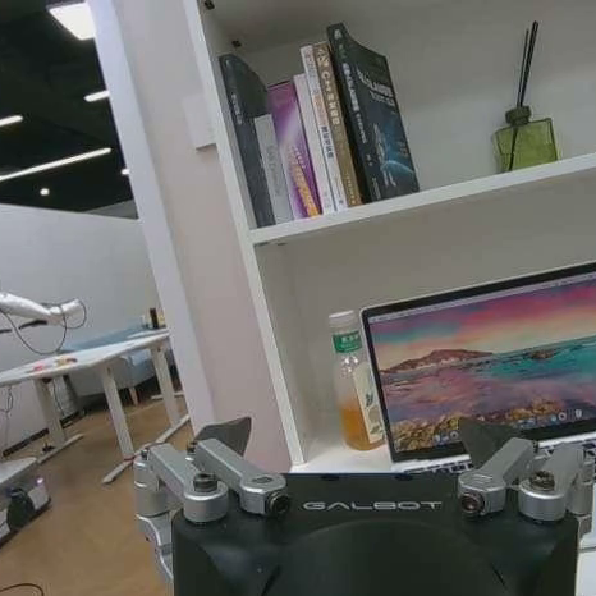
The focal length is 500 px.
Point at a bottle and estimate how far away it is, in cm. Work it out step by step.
Location: (361, 421)
Opposite edges: (339, 312), (367, 449)
Span in pixels = sqrt((367 - 339)^2 + (449 - 312)^2) = 140 px
Real span ≈ 19.9 cm
Distance = focal length * real span / span in pixels = 500 * 19.9 / 140 = 71.1 cm
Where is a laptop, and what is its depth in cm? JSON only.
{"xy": [523, 352], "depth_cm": 59.7}
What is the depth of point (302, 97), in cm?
71.0
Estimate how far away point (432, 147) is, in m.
0.866
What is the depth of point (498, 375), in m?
0.603
